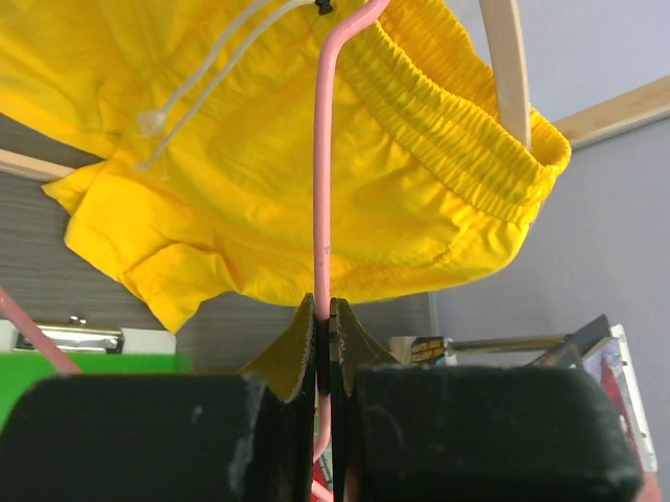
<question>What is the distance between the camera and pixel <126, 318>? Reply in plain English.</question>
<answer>The range from the camera to pixel <126, 318> is 466 millimetres.</answer>
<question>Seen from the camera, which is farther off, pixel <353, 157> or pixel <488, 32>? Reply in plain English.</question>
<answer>Of the two, pixel <353, 157> and pixel <488, 32>, the farther is pixel <353, 157>.</answer>
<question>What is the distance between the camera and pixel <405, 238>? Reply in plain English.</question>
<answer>The camera is separated from pixel <405, 238> by 286 millimetres.</answer>
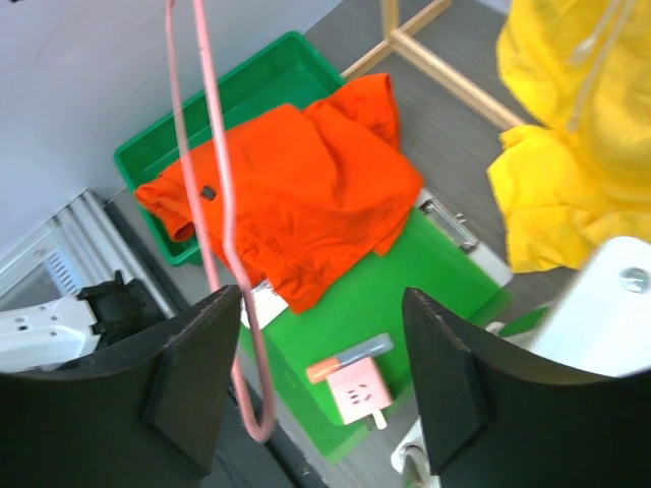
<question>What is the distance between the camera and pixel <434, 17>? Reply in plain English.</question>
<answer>The range from the camera to pixel <434, 17> is 691 millimetres.</answer>
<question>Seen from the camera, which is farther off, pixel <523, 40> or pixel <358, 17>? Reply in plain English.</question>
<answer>Of the two, pixel <523, 40> and pixel <358, 17>, the farther is pixel <358, 17>.</answer>
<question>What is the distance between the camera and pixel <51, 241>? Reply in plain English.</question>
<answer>The camera is separated from pixel <51, 241> by 682 millimetres.</answer>
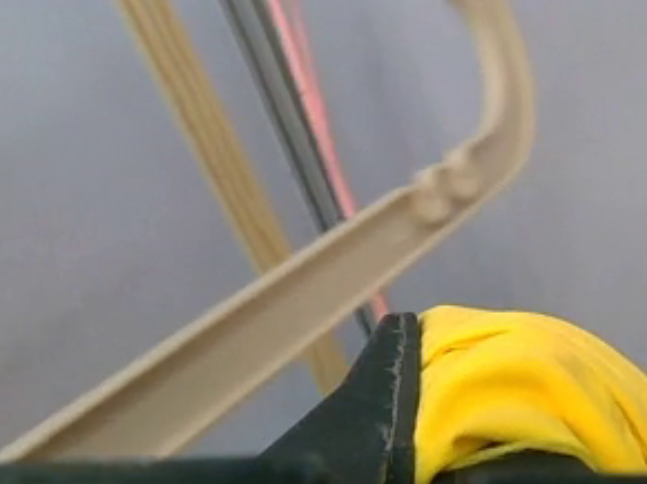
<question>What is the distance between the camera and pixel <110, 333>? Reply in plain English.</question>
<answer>The range from the camera to pixel <110, 333> is 712 millimetres.</answer>
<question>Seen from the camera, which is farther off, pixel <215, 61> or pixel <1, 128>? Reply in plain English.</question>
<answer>Of the two, pixel <215, 61> and pixel <1, 128>, the farther is pixel <215, 61>.</answer>
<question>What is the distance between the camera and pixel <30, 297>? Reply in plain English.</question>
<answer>The camera is separated from pixel <30, 297> by 665 millimetres.</answer>
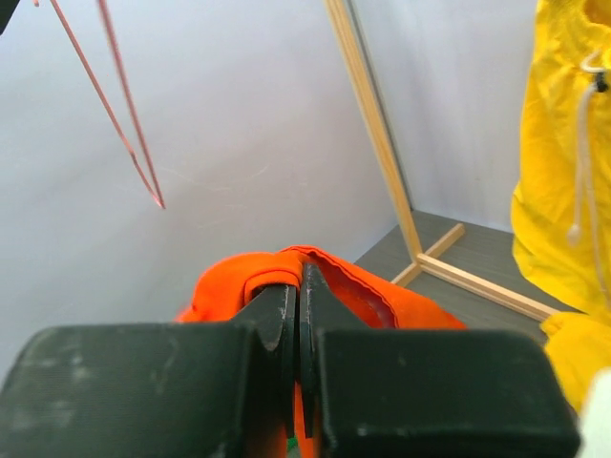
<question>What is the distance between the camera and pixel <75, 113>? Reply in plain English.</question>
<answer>The range from the camera to pixel <75, 113> is 551 millimetres.</answer>
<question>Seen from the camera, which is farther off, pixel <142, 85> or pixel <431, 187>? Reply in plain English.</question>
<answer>Of the two, pixel <142, 85> and pixel <431, 187>, the farther is pixel <431, 187>.</answer>
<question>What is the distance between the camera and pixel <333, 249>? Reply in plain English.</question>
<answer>The camera is separated from pixel <333, 249> by 872 millimetres.</answer>
